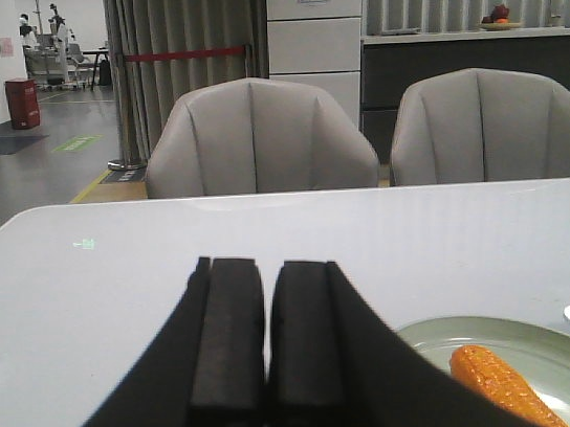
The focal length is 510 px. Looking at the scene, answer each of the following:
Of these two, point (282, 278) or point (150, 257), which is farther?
point (150, 257)

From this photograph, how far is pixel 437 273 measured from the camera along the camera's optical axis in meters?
0.594

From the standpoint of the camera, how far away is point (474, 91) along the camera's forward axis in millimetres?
1199

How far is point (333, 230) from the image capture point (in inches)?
28.45

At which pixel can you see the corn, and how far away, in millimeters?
[503,390], 348 millimeters

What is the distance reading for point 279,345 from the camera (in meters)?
0.090

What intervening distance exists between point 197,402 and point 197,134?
1059 mm

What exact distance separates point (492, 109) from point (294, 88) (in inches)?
17.98

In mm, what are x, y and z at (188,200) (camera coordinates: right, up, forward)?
(-164, 22, 863)

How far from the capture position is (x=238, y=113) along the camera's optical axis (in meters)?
1.141

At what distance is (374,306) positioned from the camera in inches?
21.01

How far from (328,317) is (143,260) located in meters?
0.587

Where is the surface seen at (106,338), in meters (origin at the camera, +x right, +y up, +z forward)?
(-0.169, -0.118, 0.493)

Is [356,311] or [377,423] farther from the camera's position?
[356,311]

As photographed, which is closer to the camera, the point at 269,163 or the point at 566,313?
the point at 566,313

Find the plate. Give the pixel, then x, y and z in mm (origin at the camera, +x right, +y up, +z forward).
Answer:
(435,336), at (126, -103, 447)

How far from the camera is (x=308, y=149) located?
113.5 cm

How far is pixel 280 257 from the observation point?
646mm
